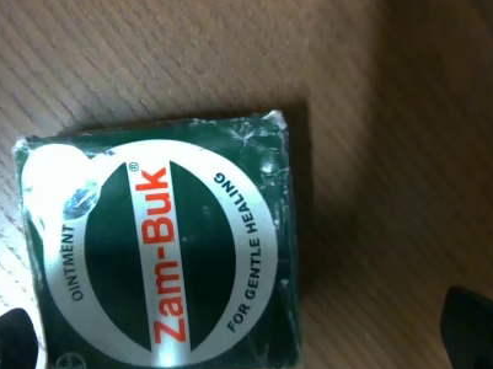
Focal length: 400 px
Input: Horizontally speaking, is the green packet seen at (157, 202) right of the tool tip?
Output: no
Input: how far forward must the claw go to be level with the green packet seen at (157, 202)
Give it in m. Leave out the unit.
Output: 0.009
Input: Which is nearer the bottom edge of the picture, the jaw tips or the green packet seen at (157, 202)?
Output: the jaw tips
